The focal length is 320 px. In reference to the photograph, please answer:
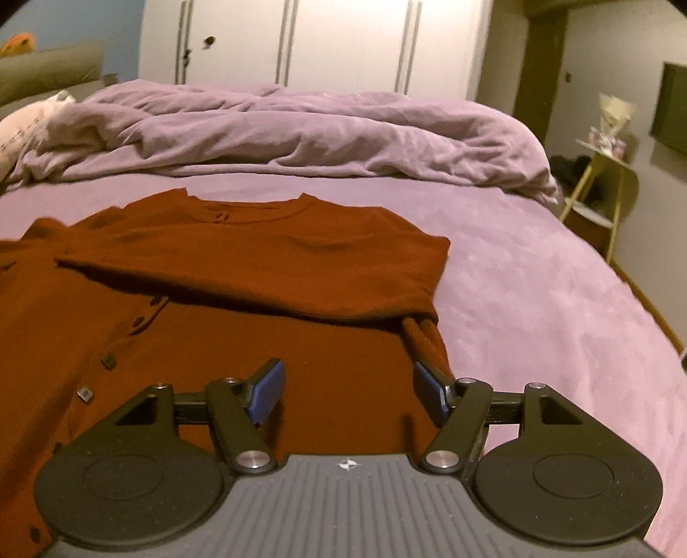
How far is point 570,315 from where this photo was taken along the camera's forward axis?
0.908 feet

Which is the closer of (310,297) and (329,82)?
(310,297)

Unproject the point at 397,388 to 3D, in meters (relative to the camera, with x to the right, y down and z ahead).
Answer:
(0.029, 0.059, 0.185)

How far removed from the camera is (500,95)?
9.511 feet

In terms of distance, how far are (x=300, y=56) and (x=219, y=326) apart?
7.105 ft

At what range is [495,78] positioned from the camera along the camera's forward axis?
9.151ft

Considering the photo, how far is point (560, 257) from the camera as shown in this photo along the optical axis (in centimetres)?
38.1

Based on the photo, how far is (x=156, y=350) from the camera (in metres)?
0.18

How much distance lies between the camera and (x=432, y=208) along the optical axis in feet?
1.48

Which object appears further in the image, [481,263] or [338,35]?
[338,35]

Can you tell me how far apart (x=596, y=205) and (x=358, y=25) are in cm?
197.0

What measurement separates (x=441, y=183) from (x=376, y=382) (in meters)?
0.51

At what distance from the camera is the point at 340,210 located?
15.39 inches

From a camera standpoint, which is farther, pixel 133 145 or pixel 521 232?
pixel 133 145

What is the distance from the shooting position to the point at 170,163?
52.9cm

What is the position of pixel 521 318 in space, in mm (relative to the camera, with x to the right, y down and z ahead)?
(159, 26, 264)

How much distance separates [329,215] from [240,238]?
118 millimetres
